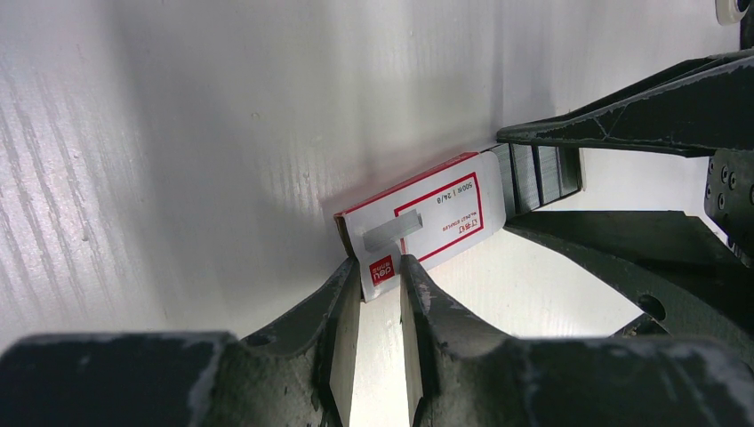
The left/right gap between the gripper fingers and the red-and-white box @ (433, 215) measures 0.022 meters to the right.
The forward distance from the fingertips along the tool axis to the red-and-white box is 0.015 meters.
